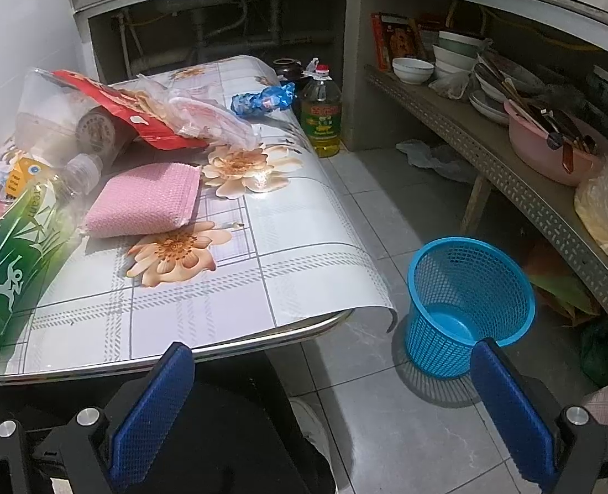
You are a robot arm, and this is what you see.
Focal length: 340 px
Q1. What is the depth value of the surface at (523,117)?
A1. About 515 mm.

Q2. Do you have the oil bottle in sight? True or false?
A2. True.

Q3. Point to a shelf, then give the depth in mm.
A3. (554,211), 468 mm

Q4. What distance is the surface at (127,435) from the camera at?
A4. About 65 mm.

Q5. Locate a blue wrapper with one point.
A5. (264,98)

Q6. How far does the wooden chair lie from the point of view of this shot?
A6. Not in frame.

